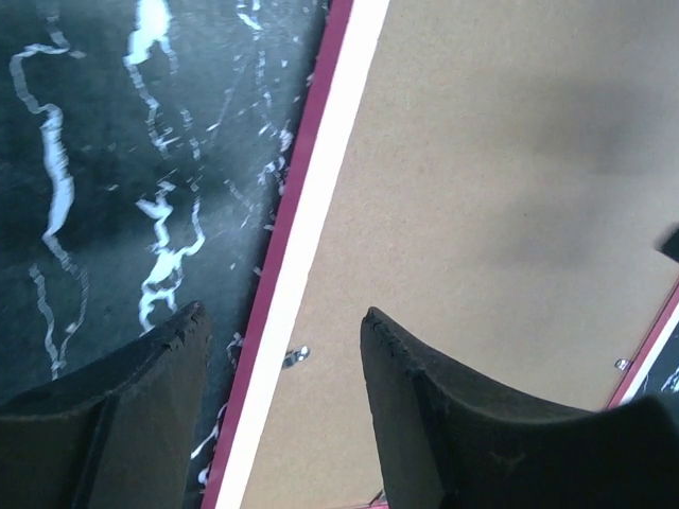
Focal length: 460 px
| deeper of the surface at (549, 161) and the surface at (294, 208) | The surface at (549, 161). |
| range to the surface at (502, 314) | 29.0 cm. |
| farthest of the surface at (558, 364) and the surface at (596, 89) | The surface at (558, 364). |
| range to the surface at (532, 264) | 28.3 cm. |
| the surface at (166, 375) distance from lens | 9.4 cm. |
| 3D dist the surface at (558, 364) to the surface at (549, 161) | 15.8 cm. |
